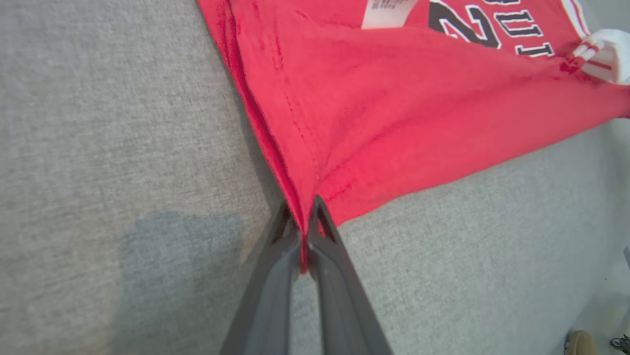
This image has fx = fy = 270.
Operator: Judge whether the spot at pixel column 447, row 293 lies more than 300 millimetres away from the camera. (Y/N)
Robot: N
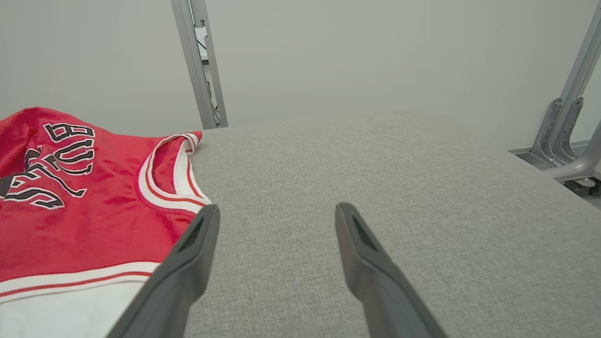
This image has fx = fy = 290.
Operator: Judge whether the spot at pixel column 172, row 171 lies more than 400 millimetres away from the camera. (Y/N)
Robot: N
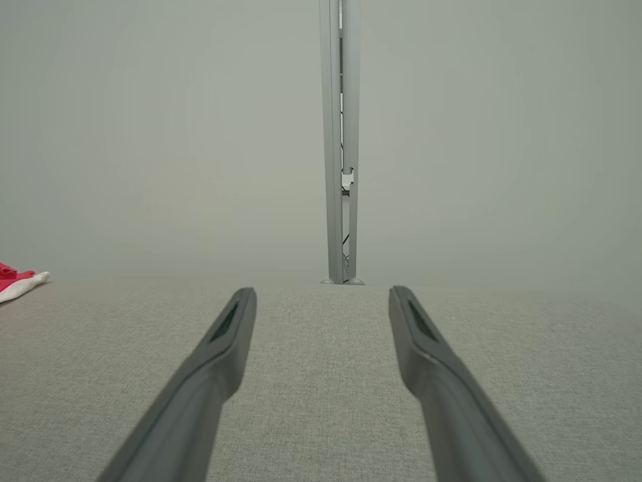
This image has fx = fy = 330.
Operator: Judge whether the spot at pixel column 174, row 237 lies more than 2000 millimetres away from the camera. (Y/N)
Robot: N
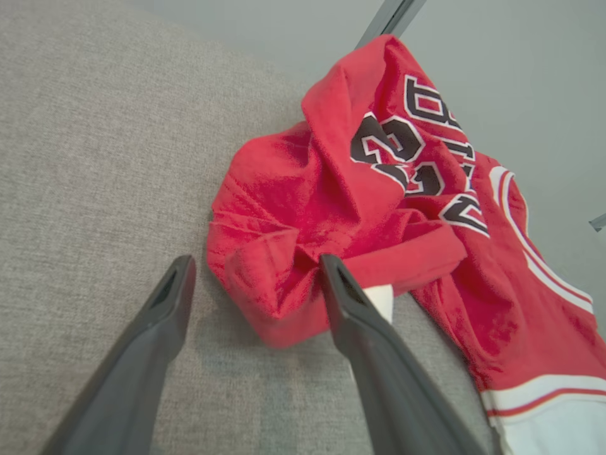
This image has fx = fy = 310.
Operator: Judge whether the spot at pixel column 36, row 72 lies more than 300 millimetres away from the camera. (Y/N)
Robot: N
